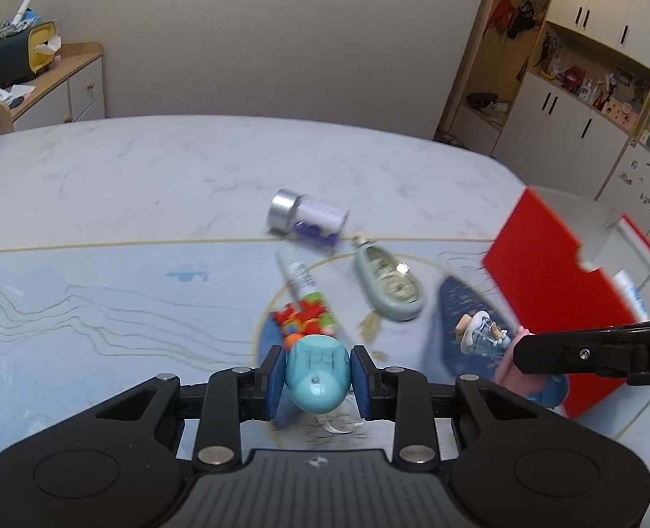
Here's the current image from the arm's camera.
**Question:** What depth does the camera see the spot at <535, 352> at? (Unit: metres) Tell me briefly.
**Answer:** About 0.12 m from the camera.

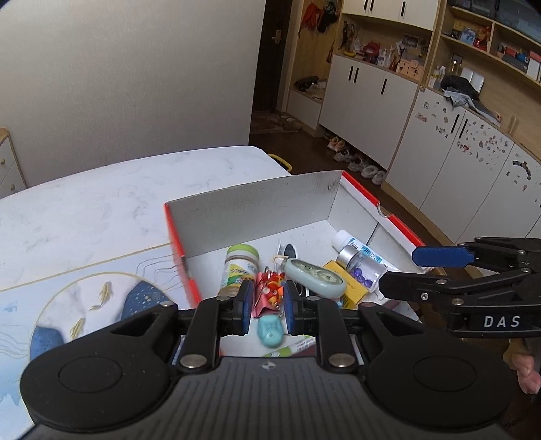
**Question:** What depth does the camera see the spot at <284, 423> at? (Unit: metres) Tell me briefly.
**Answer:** About 0.04 m from the camera.

